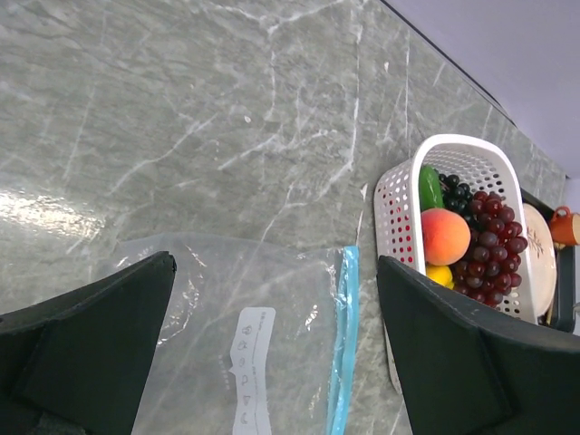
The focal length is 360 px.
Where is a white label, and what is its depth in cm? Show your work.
Position in the image: (248, 352)
Endpoints: (230, 370), (265, 371)
Size in the image = √((265 − 230)² + (371 − 370)²) = 35 px
Physical size ≈ 3.5 cm
Distance from the camera = focal length × physical size / size in the image = 360 × 3.5 / 35 = 36.0 cm
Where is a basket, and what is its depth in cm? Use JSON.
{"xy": [482, 167], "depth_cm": 48.7}
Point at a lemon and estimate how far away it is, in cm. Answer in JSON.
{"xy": [439, 274], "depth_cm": 42.9}
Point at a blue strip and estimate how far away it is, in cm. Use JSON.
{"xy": [347, 294], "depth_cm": 39.7}
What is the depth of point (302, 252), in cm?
39.6
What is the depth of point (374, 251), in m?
0.456
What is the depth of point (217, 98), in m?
0.361
